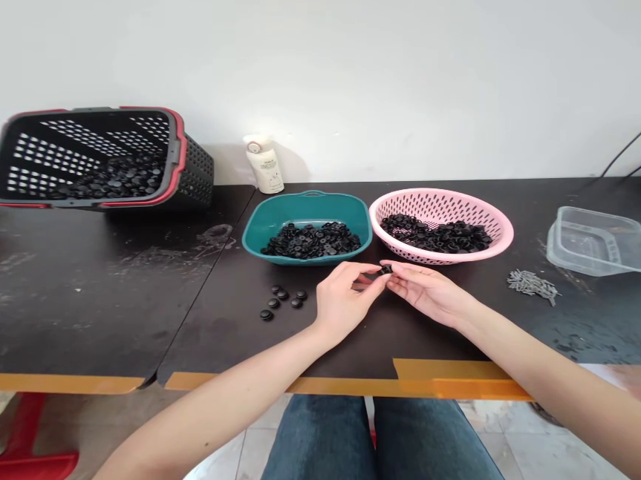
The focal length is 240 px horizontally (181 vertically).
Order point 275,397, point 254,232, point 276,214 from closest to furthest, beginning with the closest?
1. point 275,397
2. point 254,232
3. point 276,214

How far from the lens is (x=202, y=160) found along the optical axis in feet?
1.75

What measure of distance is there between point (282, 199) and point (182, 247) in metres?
0.25

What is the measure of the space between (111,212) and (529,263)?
3.147 ft

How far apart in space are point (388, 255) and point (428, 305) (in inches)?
7.98

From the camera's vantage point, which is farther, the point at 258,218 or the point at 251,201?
the point at 251,201

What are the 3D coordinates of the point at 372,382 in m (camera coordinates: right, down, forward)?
(0.063, 0.228, 0.294)

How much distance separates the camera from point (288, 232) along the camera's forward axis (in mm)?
491

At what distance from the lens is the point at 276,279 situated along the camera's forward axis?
0.42m

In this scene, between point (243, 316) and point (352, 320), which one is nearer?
point (352, 320)

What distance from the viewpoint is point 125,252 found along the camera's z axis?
1.656 feet

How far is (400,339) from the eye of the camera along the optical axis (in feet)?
1.10

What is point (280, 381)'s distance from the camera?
10.54 inches

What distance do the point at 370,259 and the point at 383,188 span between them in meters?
0.31

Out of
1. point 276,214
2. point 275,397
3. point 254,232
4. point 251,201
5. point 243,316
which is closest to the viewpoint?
point 275,397

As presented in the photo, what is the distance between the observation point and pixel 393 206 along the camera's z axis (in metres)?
0.49

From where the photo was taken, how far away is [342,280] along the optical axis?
0.959 feet

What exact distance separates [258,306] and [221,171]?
0.51 metres

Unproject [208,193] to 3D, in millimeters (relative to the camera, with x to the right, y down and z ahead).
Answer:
(-272, -153, 575)

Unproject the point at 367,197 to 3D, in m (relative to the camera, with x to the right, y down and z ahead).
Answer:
(0.139, -0.168, 0.682)

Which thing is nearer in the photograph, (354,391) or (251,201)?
(354,391)

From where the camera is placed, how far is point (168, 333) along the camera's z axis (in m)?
0.36

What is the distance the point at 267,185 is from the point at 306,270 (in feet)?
1.08
